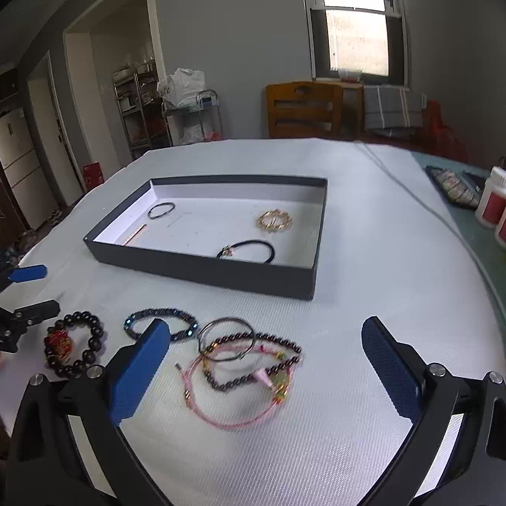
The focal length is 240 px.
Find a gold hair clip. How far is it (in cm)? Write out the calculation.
Pixel: (275, 220)
Edges: (257, 225), (290, 216)
Apparent size = sqrt((290 - 257)^2 + (225 - 216)^2) = 34 px
Physical size ≈ 4.4 cm
Depth = focal length * physical size / apparent size = 240 * 4.4 / 34 = 31.1 cm
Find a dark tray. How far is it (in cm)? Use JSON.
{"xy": [204, 269], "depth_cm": 21.5}
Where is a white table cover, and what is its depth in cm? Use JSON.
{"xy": [364, 304], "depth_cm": 20.0}
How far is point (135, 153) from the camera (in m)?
2.298
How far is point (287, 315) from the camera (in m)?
0.202
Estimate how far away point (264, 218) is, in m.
0.307
